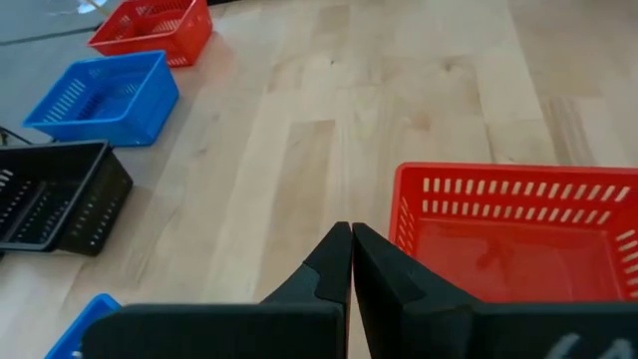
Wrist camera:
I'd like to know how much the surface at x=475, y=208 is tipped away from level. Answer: 79°
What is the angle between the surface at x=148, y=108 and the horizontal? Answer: 78°
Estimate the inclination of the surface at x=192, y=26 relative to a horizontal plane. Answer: 80°
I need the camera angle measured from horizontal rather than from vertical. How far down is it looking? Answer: 54°
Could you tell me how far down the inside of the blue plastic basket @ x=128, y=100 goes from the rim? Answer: 0.049 meters
